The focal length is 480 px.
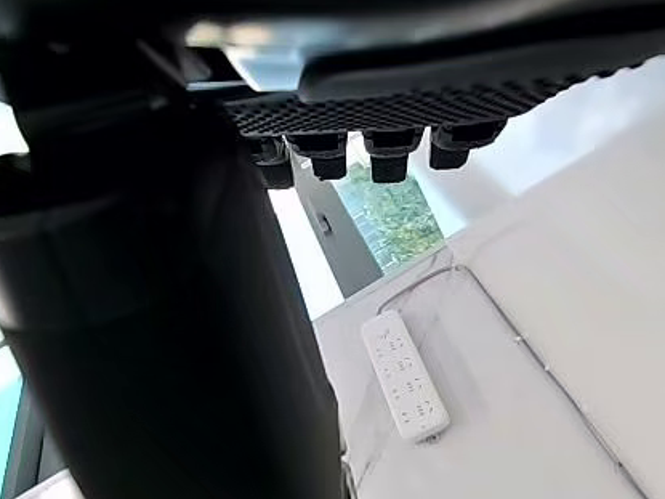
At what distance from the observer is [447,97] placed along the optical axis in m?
0.071

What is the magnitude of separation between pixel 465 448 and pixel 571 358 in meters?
0.179

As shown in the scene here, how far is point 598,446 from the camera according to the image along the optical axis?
0.551m

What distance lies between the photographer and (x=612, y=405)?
554 mm

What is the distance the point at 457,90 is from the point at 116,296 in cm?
5.1

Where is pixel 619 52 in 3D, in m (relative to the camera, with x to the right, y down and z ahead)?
(0.033, -0.023, 0.057)

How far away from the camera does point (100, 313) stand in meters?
0.051

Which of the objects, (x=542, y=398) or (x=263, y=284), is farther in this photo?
(x=542, y=398)

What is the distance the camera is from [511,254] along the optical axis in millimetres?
749

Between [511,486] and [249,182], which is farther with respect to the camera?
[511,486]

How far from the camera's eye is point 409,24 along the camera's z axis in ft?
0.172

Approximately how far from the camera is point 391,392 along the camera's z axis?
2.293 feet

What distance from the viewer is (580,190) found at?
2.480 ft

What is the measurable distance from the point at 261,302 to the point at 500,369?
0.670m

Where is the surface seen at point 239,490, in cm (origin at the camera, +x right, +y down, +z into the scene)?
(-1.2, 3.1, 6.1)

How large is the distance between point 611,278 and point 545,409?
0.200 m

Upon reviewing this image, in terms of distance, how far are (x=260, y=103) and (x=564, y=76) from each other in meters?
0.042

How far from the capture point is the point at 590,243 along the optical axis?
69.2 cm

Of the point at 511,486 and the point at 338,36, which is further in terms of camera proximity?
the point at 511,486

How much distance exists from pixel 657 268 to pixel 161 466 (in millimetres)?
717

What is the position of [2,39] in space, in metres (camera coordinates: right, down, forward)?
(-0.034, -0.022, 0.053)
